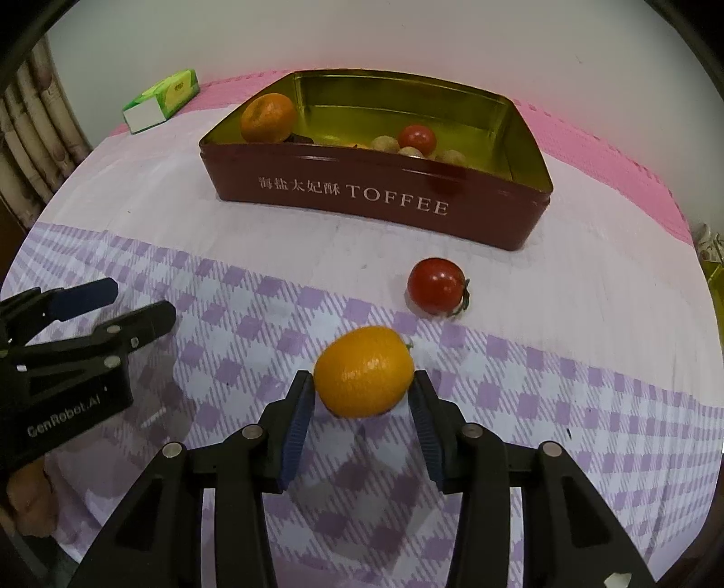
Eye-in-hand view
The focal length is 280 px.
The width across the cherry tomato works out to 30mm.
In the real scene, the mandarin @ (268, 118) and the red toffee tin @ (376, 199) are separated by 90mm, point to point.
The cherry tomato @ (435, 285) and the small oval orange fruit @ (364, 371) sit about 54mm from each other.
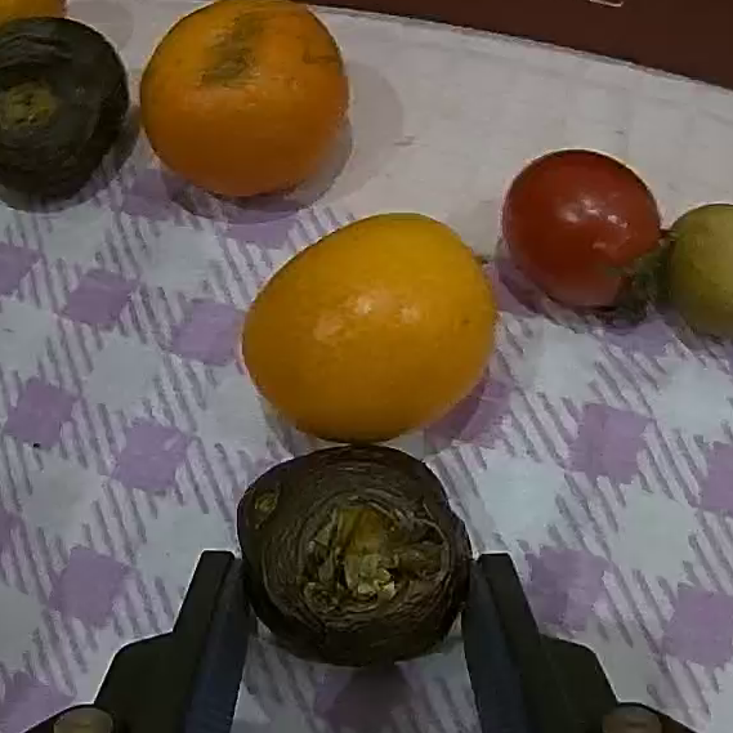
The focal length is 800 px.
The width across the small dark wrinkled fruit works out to 33mm.
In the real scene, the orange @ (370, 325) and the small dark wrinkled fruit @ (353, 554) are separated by 33mm, point to point.
